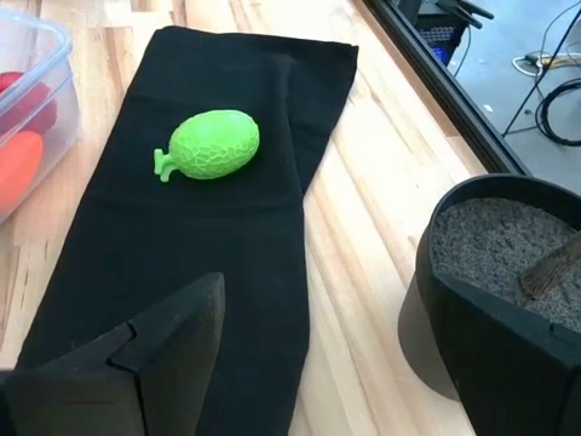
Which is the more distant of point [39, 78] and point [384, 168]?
Point [384, 168]
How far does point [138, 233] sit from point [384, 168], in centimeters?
20.8 cm
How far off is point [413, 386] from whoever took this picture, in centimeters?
23.8 cm
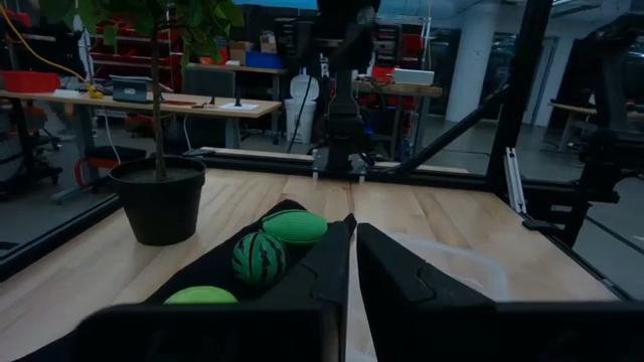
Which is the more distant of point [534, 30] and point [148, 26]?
Point [534, 30]
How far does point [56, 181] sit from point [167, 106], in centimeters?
147.5 cm
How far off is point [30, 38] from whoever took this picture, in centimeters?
263.4 cm
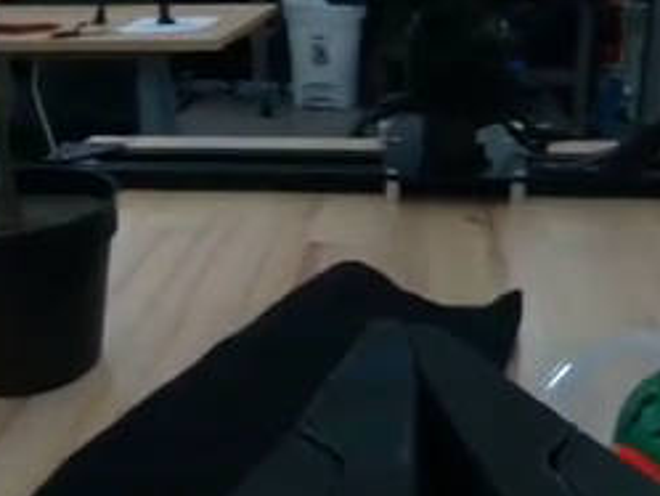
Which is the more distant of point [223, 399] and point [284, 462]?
Point [223, 399]
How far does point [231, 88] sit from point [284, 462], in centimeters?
472.4 cm
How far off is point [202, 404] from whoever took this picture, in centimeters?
42.2 cm
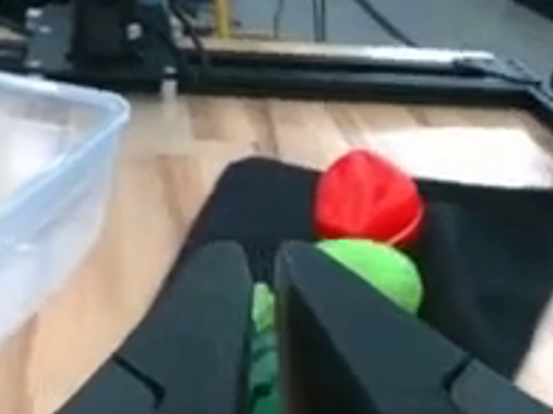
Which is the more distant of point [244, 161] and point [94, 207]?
Point [244, 161]
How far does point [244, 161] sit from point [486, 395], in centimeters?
54.5 cm
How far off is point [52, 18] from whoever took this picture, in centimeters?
78.5 cm
